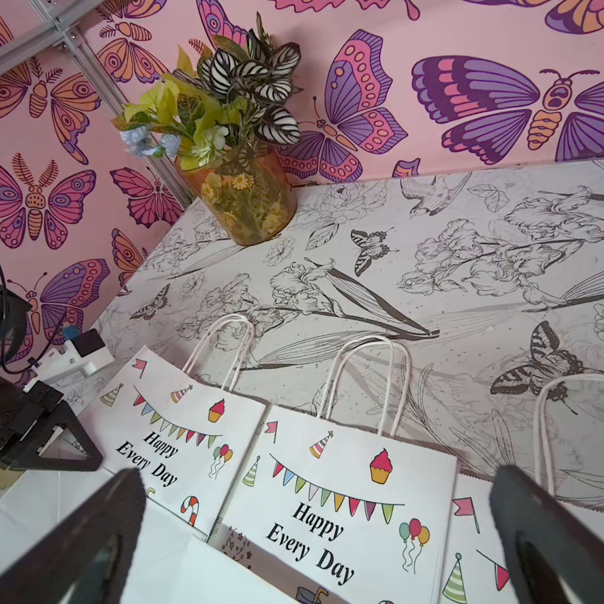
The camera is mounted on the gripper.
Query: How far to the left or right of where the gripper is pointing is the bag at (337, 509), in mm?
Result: 18 millimeters to the right.
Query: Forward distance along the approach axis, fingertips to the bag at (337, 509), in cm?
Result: 14.5 centimeters.
